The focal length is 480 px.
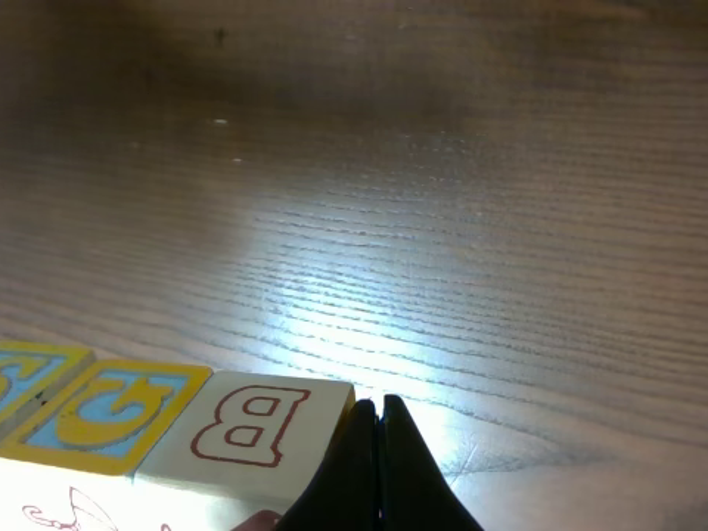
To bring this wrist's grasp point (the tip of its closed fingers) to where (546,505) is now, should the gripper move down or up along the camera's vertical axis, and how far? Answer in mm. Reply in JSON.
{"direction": "down", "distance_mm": 80}

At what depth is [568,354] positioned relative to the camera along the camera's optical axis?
20.3cm

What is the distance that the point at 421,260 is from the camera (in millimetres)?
205

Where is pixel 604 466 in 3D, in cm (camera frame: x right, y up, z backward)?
(11.4, -9.1, -21.3)

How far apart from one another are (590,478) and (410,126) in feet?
0.584

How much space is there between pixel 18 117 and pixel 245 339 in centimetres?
15.0

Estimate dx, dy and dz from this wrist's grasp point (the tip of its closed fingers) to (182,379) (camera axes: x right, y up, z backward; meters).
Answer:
(-0.041, 0.009, -0.013)

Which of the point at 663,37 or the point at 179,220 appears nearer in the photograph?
the point at 663,37

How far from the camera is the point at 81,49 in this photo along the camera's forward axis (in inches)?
8.32

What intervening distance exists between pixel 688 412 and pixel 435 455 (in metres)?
0.111

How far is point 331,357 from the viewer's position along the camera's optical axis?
227 millimetres

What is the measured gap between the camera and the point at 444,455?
228 millimetres

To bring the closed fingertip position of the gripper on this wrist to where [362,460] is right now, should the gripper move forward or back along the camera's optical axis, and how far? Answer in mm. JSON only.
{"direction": "back", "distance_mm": 26}

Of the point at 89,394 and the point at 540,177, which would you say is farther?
the point at 540,177

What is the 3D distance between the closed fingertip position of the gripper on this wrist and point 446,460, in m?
0.152

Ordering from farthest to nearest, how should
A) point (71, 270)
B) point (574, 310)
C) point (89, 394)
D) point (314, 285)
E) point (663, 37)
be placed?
point (71, 270) > point (314, 285) > point (574, 310) > point (663, 37) > point (89, 394)

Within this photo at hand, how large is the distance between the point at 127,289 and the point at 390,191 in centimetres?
14.0

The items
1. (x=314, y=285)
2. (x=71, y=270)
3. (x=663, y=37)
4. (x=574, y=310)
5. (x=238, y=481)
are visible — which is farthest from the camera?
(x=71, y=270)

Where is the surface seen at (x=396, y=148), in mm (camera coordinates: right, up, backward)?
(17, 48, -195)

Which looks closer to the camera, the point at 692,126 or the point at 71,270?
the point at 692,126

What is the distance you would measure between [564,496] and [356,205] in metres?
0.167

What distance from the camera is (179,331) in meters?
0.240

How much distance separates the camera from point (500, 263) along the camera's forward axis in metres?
0.199

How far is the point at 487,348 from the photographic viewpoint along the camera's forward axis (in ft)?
0.688

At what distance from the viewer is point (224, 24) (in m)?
0.196

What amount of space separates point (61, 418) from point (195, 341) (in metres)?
0.142

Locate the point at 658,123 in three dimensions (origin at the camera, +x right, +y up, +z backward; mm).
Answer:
(113, 53, -173)
